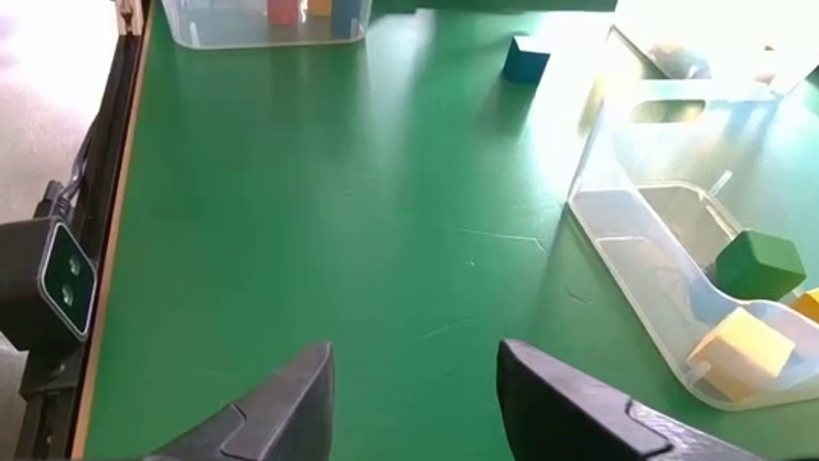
(1) Left/right offset of the blue block at pixel (529, 54) with respect to the end effector? Round it. Don't use digits.
Solution: twelve centimetres to the right
(2) distance camera the blue block at pixel (529, 54)
Round it. Don't use digits.
Solution: forty-four centimetres
